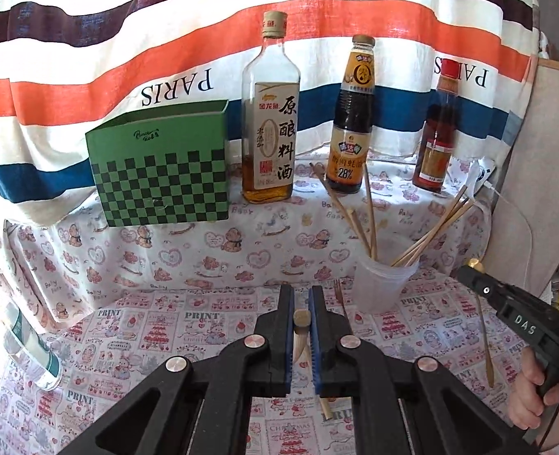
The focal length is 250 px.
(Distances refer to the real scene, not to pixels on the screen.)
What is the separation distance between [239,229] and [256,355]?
0.922ft

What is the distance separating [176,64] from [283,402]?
0.47 m

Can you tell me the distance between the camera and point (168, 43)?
25.2cm

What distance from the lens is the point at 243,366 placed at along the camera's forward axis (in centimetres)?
6.4

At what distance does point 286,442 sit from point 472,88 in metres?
0.57

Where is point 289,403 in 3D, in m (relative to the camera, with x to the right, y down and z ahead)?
(0.008, 0.204, 0.242)

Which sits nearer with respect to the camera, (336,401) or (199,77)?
(336,401)

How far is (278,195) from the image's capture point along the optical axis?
13.83 inches

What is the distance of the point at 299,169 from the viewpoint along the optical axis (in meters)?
0.43

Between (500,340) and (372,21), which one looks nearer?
(372,21)

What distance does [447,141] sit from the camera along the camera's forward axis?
0.35 metres

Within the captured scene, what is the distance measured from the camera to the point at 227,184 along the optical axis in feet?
0.96

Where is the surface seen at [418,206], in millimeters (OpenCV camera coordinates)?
(232, -35, 375)

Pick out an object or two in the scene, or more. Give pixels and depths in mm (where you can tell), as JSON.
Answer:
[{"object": "wooden spoon", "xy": [301, 337]}, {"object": "small fork", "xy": [341, 301], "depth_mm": 385}, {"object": "cup", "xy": [383, 281], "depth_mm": 316}, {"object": "plastic bottle", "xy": [15, 322]}, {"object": "green checkered box", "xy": [163, 167], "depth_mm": 258}]

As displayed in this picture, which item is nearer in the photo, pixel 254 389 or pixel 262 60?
pixel 254 389

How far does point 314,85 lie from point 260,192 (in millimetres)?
176

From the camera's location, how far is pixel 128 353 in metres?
0.28

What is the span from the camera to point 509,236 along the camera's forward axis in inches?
13.78
